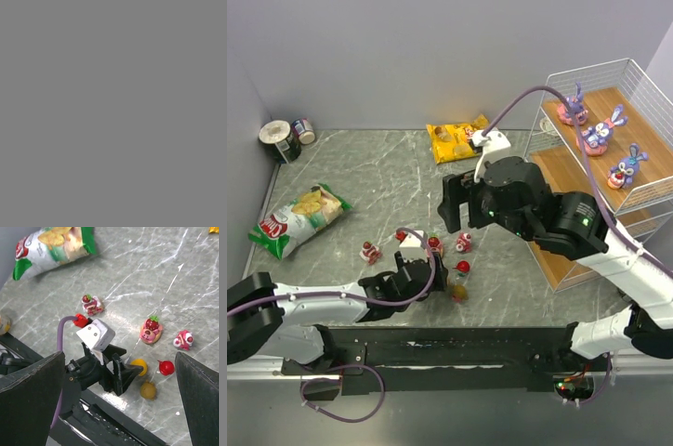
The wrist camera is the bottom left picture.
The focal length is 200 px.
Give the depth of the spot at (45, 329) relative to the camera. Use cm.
63.0 centimeters or so.
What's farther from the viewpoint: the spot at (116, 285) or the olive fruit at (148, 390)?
The spot at (116, 285) is further.
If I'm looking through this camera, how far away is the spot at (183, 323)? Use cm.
Around 51.2 centimeters.
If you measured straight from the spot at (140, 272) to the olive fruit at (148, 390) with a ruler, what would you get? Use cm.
That's roughly 33.0 centimeters.
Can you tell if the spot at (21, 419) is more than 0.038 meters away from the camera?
yes
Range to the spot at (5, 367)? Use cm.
I'd say 33.0 centimeters.
